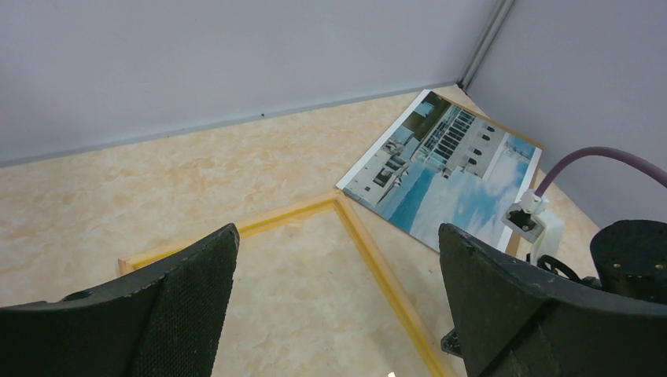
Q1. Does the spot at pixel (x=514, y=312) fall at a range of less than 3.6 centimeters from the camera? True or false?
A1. false

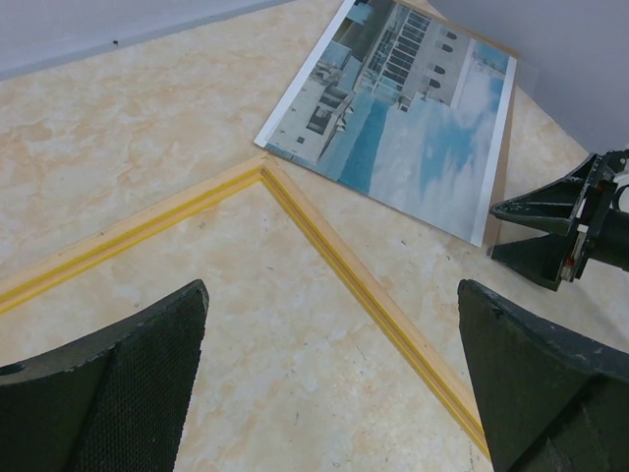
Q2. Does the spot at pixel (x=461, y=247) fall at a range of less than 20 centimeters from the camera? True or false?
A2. false

